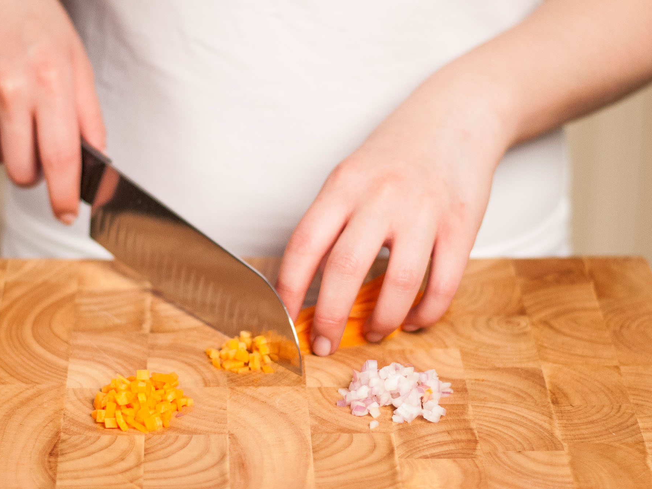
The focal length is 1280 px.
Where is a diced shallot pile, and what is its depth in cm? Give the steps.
Location: (396, 393)
Edge pixels: (339, 390), (450, 395)
Apparent size = √((450 − 339)² + (395 − 390)²) = 111 px
Physical size ≈ 6.1 cm
Distance from the camera = focal length × physical size / apparent size = 1280 × 6.1 / 111 = 70.3 cm
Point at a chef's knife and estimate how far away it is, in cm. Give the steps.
Location: (182, 259)
Edge pixels: (81, 176), (301, 355)
Apparent size = √((301 − 81)² + (355 − 176)²) = 284 px
Physical size ≈ 17.2 cm
Distance from the camera = focal length × physical size / apparent size = 1280 × 17.2 / 284 = 77.5 cm
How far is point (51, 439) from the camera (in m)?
0.678
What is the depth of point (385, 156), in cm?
75.0
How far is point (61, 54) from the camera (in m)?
0.784
